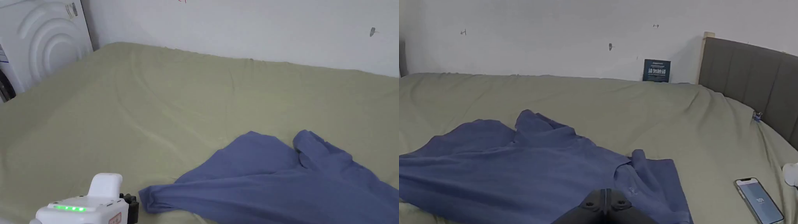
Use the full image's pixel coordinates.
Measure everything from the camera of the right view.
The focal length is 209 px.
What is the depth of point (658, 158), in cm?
47.5
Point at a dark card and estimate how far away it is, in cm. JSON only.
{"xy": [657, 69], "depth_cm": 132.0}
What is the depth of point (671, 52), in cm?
128.2
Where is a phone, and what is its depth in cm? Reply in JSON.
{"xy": [758, 208], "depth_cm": 32.5}
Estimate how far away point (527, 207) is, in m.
0.300
